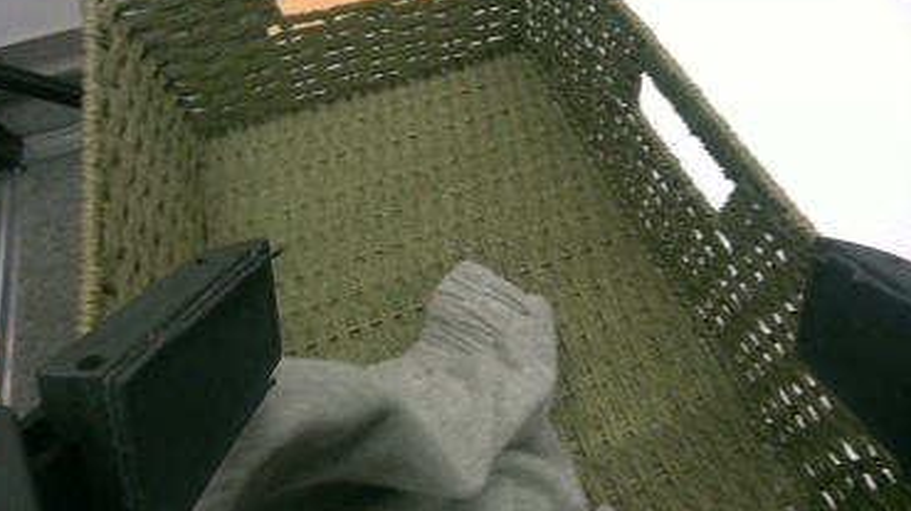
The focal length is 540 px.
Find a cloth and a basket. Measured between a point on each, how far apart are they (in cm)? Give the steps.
Cloth: pixel (425, 415), depth ≈ 18.2 cm
Basket: pixel (376, 156), depth ≈ 36.4 cm
Gap in the image plane ≈ 12.3 cm
Depth gap = 36.4 - 18.2 = 18.2 cm
Total distance = sqrt(gap in the image plane^2 + depth gap^2) = sqrt(12.3^2 + 18.2^2) = 22.0 cm
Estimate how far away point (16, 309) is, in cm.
103.2
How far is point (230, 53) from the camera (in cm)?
34.2
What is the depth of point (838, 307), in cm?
8.1
